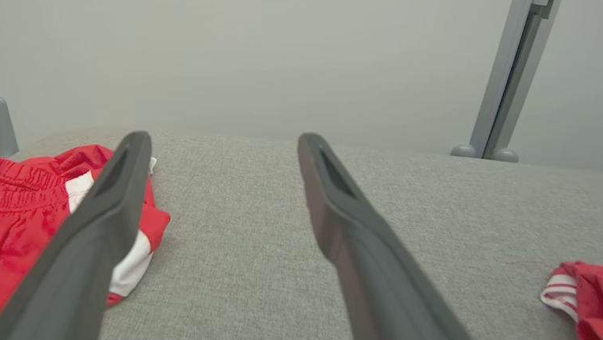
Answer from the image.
(1) How much deeper does the spot at pixel (578,60) sit in the image than the spot at pixel (486,253)?
1) 8.8 cm
2) 71.8 cm
3) 17.7 cm
4) 35.6 cm
Solution: 4
(2) If you measured from the camera, would the spot at pixel (428,158) or the spot at pixel (521,143) be closer?
1) the spot at pixel (521,143)
2) the spot at pixel (428,158)
Solution: 2
(3) Estimate how far from the lens the spot at pixel (66,37) is.
1) 17.0 cm
2) 68.2 cm
3) 136.4 cm
4) 34.0 cm
Solution: 2
(4) How much distance separates the camera from the spot at pixel (589,112)?
1) 117.3 cm
2) 321.2 cm
3) 70.9 cm
4) 194.1 cm
Solution: 3
(5) So how far is the spot at pixel (589,112) from the spot at pixel (66,37)?
1) 95.6 cm
2) 137.6 cm
3) 66.4 cm
4) 46.2 cm
Solution: 1
(6) Estimate depth: the spot at pixel (305,112).
1) 38.9 cm
2) 73.7 cm
Solution: 2
(7) Tell me how far it is between the spot at pixel (486,253) and the spot at pixel (578,60).
1) 36.8 cm
2) 52.7 cm
Solution: 2
